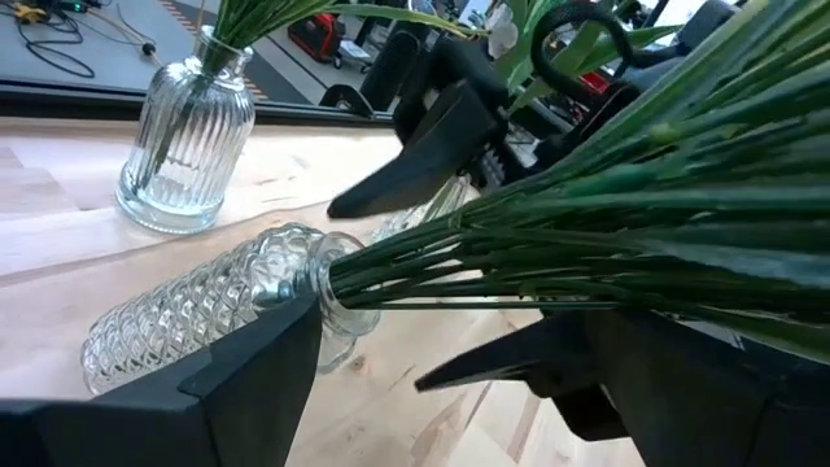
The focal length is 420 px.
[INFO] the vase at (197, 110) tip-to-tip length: 126 millimeters.
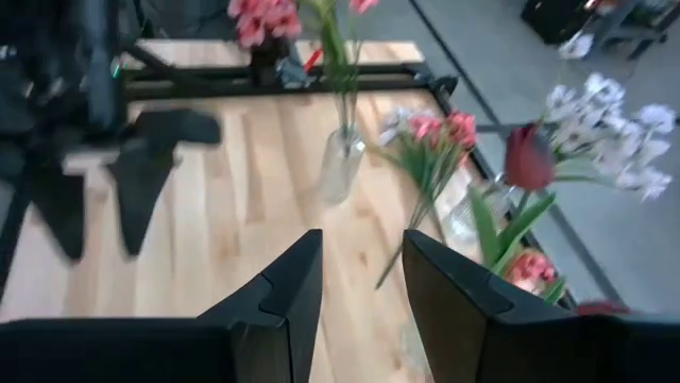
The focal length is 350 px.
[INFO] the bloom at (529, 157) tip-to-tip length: 46 millimeters.
